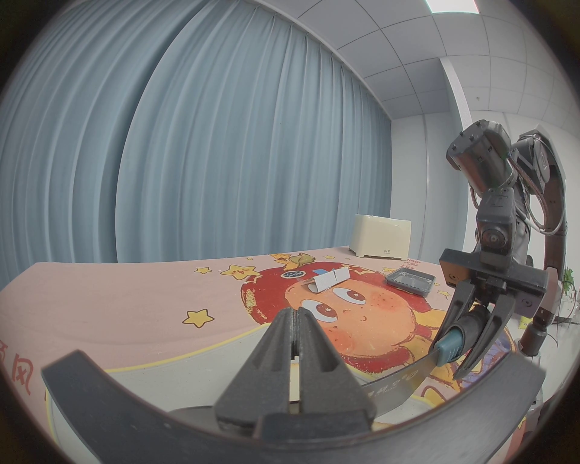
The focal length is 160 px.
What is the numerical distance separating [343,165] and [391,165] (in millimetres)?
1609

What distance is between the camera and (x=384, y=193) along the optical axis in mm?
2159

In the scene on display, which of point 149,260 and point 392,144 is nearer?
point 149,260

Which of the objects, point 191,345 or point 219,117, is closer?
point 191,345

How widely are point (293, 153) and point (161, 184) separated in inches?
33.02

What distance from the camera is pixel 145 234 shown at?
0.587m

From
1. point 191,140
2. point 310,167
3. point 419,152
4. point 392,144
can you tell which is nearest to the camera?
point 191,140

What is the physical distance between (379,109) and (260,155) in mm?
2433

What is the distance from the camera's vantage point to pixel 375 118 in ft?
5.933

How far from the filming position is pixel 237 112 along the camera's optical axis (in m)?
0.760

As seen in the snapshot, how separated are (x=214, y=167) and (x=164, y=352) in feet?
2.786

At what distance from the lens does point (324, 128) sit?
119.4 centimetres

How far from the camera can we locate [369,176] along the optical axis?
180.4 centimetres

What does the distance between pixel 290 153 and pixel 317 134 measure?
0.352 meters

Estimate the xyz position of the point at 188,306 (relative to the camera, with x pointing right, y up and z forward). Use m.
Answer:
(-0.139, -0.104, 0.181)

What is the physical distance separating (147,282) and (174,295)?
0.259 ft

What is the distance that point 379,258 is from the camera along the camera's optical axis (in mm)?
556

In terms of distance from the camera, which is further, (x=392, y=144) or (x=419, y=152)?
(x=392, y=144)

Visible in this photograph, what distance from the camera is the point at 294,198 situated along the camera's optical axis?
112.1 cm

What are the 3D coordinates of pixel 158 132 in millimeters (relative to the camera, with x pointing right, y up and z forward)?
(-634, 479, 538)

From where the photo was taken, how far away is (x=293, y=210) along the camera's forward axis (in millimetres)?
1139

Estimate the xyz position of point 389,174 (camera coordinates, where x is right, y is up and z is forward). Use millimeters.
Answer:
(1661, 948, 2244)

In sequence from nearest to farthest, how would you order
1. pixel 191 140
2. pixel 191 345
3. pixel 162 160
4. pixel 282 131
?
pixel 191 345
pixel 162 160
pixel 191 140
pixel 282 131
